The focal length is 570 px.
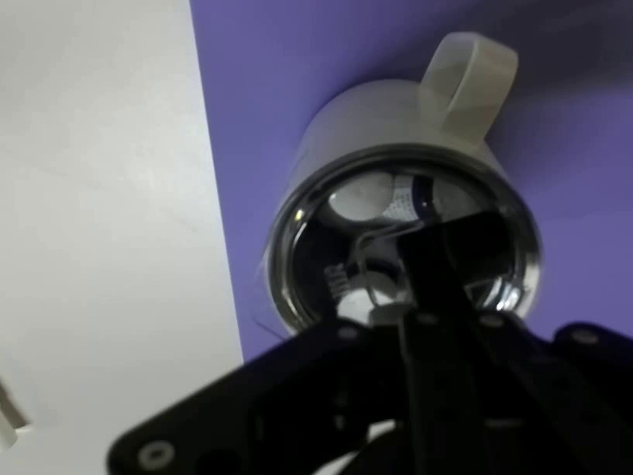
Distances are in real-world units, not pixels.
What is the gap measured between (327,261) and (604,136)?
151mm

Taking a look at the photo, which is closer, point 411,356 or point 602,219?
point 411,356

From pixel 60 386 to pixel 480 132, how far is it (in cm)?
29.1

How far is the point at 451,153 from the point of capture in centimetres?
15.9

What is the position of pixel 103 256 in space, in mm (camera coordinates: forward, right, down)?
(298, -111, 10)

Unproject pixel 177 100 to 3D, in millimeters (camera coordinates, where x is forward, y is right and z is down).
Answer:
(257, -63, -62)

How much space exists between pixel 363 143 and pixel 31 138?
183 millimetres

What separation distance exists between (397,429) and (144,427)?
4.2 cm

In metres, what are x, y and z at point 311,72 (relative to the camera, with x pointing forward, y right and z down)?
(0.246, -0.002, -0.072)

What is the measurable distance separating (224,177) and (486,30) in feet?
0.437

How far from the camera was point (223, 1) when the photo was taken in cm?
23.6

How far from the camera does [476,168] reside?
0.525ft

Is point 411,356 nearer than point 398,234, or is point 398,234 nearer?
point 411,356

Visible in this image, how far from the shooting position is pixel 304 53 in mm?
243

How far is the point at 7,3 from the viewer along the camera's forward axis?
24.4cm

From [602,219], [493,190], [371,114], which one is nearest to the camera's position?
[493,190]

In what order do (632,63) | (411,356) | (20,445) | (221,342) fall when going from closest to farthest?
1. (411,356)
2. (632,63)
3. (221,342)
4. (20,445)

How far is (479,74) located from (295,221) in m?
0.069

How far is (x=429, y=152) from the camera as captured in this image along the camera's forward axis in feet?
0.523

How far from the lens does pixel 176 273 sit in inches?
11.77

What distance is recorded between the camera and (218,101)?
0.837 ft

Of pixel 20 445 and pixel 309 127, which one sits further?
pixel 20 445

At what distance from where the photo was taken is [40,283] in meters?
0.308
